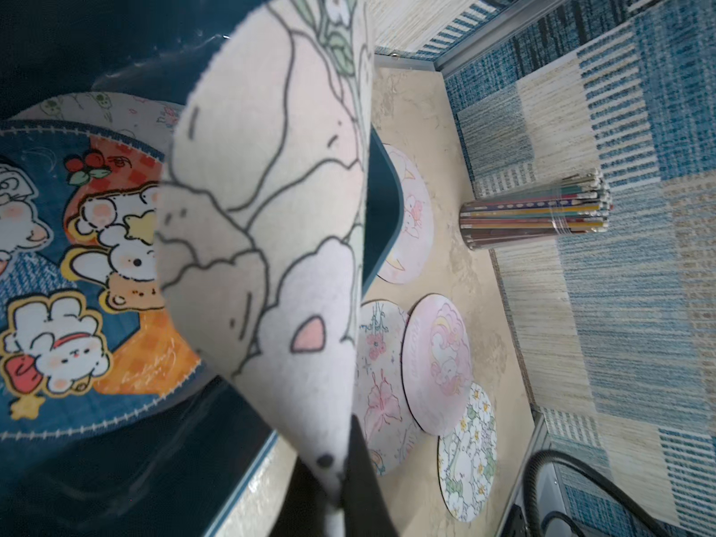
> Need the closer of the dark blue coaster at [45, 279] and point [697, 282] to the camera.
dark blue coaster at [45, 279]
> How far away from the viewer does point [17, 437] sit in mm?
156
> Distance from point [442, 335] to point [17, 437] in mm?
420
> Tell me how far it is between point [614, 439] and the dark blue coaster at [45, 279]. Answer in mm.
866
